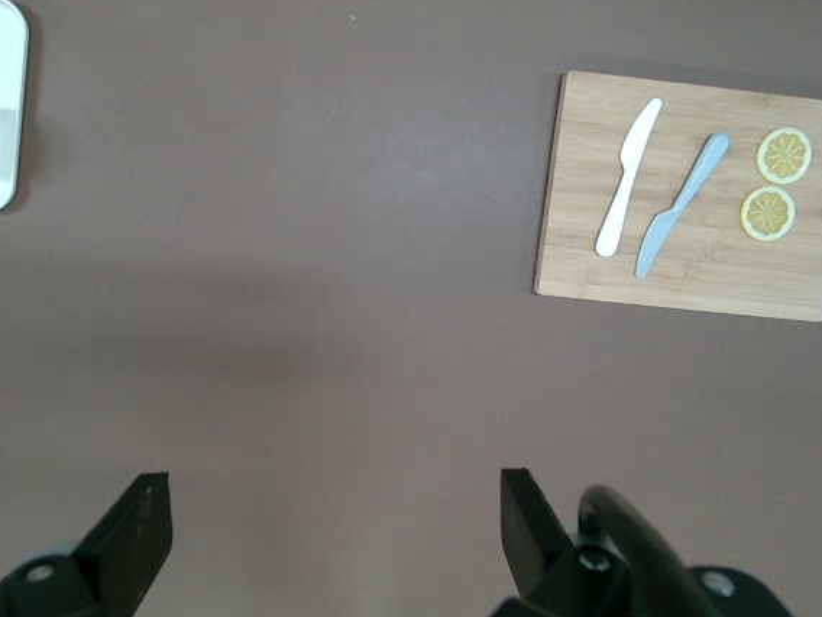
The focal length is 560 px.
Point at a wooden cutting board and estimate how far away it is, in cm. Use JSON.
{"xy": [708, 268], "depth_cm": 61.2}
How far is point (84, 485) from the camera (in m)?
0.635
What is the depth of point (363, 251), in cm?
61.4
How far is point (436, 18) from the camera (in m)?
0.587
